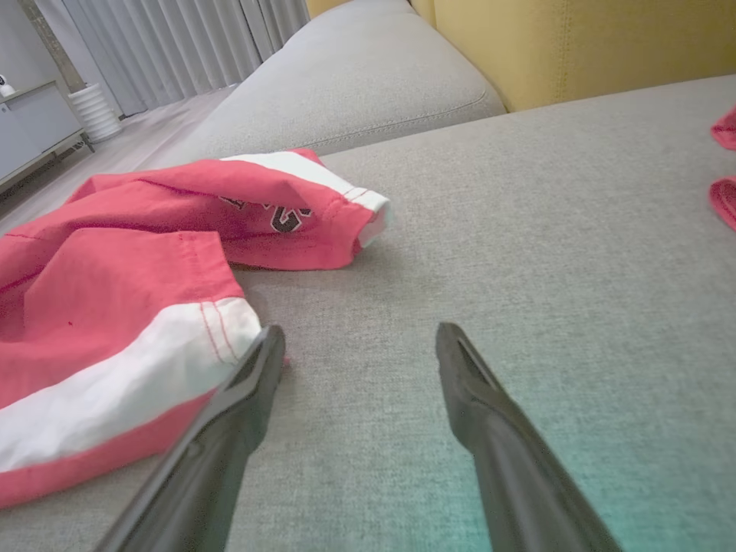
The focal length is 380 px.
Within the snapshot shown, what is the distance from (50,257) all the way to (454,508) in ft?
0.666

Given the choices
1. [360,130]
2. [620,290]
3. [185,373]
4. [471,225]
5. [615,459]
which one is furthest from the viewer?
[360,130]

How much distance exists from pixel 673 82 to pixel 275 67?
0.829 metres

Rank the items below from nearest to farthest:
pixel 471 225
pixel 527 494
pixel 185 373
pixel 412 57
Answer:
pixel 527 494 < pixel 185 373 < pixel 471 225 < pixel 412 57

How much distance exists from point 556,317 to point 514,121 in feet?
0.715

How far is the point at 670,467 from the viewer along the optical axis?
0.100 metres

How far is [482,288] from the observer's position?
0.162 meters

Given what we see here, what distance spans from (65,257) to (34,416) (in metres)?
0.068

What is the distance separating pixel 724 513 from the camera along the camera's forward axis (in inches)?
3.53

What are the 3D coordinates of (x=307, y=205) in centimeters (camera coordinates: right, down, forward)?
(-2.7, -3.2, 17.4)

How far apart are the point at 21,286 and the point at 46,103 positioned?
317.7 centimetres

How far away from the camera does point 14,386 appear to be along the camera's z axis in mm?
157

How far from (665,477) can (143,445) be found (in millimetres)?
168

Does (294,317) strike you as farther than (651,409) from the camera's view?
Yes

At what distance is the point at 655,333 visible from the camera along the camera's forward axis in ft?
0.427

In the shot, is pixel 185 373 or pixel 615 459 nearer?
pixel 615 459

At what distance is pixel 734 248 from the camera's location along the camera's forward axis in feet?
0.495

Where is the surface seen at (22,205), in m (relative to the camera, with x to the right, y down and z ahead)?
(-1.950, -0.402, 2.047)

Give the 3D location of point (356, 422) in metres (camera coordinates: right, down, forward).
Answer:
(-0.004, 0.051, 0.129)

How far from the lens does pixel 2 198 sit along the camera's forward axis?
7.045ft

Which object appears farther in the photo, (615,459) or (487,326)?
(487,326)

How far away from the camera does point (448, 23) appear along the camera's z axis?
1.022 meters

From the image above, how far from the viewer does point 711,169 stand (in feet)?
0.641
